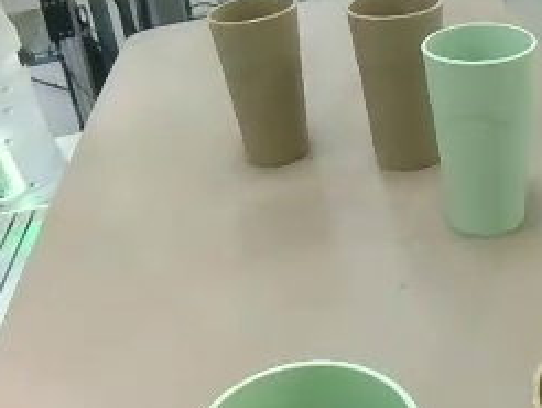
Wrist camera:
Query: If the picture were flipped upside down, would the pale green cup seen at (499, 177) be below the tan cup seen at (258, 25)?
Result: No.
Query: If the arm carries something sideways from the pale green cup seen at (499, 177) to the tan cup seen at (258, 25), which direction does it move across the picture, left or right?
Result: Left.
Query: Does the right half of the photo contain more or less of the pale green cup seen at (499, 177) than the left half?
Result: More.
